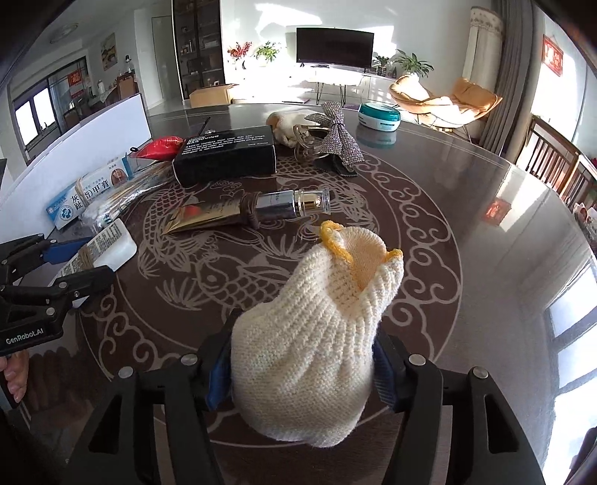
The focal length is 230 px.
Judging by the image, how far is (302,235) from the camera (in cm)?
16.7

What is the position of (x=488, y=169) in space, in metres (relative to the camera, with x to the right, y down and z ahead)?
(0.323, -0.150, 0.278)

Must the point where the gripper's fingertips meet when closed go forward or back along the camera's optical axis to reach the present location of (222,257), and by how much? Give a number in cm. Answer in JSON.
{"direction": "forward", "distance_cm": 2.4}

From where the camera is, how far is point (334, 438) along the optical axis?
0.220 ft

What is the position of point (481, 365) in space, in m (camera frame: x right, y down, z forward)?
(0.115, 0.070, 0.101)

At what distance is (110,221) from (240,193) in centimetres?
13.8

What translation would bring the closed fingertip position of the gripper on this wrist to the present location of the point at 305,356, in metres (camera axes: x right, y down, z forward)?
(0.000, 0.000, -0.052)

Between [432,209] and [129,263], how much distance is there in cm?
27.4

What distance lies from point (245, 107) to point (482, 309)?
514 mm

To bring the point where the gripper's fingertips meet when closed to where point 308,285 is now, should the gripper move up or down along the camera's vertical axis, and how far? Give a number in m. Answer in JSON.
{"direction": "up", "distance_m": 0.024}

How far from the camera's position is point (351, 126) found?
31.8cm

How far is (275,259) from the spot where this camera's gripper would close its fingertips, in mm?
46

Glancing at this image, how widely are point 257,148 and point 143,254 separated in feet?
0.45

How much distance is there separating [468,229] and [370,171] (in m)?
0.12

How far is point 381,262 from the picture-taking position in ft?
0.35

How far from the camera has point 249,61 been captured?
6.685ft

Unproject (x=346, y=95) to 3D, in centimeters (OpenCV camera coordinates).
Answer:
(48.6, -177.3, 205.0)

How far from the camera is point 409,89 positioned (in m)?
1.33

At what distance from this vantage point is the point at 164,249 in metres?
0.16

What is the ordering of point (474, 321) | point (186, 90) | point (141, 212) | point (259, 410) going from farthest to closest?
point (186, 90)
point (141, 212)
point (474, 321)
point (259, 410)

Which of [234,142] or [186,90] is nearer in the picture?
[234,142]

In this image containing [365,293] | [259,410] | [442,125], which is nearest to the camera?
[259,410]

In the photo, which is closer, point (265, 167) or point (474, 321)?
point (474, 321)

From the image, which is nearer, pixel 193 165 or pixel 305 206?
pixel 305 206

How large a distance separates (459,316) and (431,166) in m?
0.21

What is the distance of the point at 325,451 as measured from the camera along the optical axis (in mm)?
81

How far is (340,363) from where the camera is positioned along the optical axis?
0.250ft
